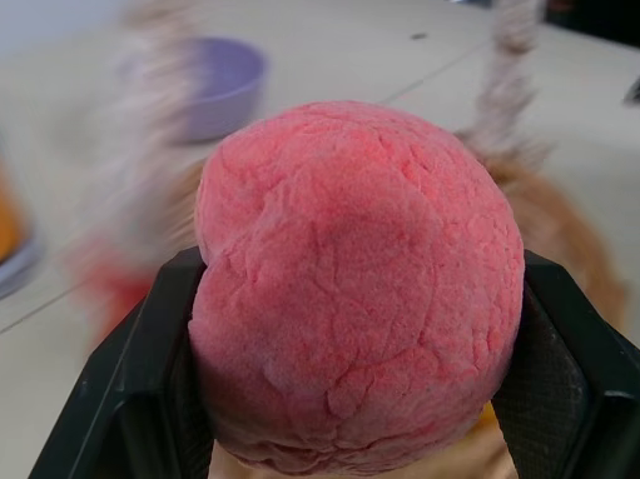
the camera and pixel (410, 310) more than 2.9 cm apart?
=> yes
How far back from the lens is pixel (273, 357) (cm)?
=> ~6.4 cm
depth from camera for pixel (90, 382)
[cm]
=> ~6.1 cm
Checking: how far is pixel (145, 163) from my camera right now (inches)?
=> ~3.2 in
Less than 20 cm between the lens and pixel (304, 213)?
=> yes
